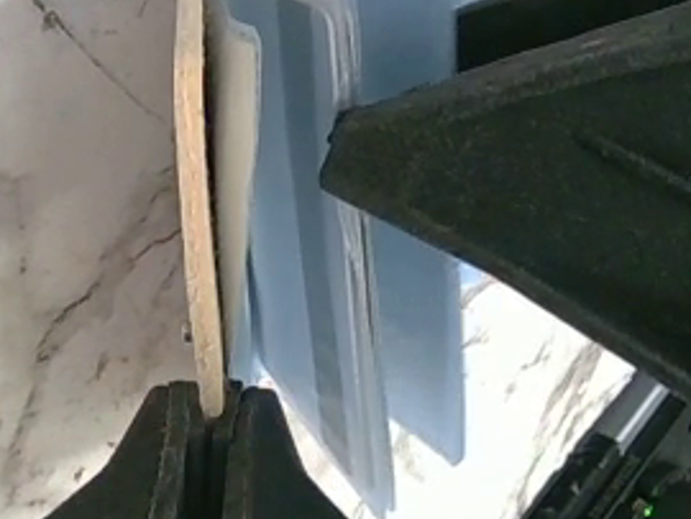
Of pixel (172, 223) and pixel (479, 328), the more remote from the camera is pixel (479, 328).
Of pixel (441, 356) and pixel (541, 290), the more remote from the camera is pixel (441, 356).
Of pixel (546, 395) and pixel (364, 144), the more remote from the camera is pixel (546, 395).
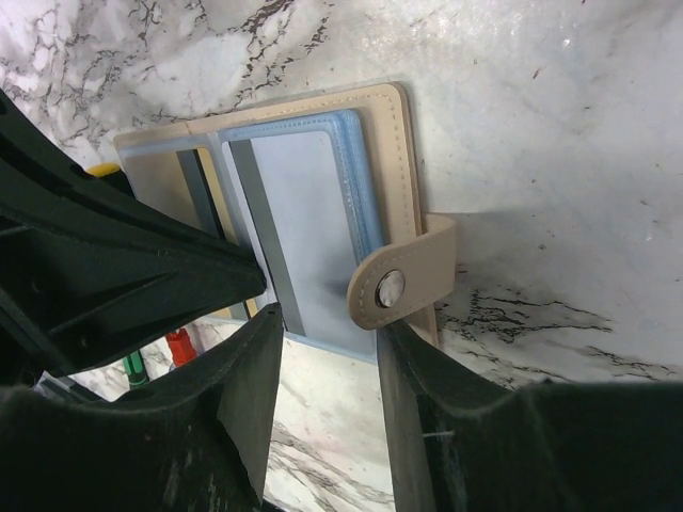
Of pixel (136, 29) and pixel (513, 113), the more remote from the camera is pixel (136, 29).
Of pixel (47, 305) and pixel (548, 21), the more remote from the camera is pixel (47, 305).
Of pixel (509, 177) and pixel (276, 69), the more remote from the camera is pixel (276, 69).
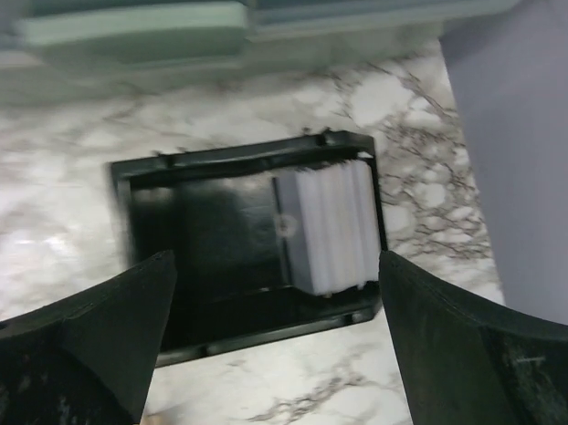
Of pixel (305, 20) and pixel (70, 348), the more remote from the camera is pixel (305, 20).
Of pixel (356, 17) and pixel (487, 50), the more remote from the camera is pixel (487, 50).
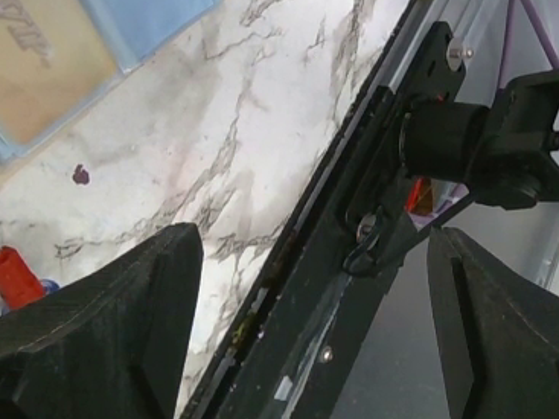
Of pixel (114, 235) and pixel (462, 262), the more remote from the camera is pixel (114, 235).
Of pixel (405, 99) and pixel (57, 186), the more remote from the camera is pixel (405, 99).
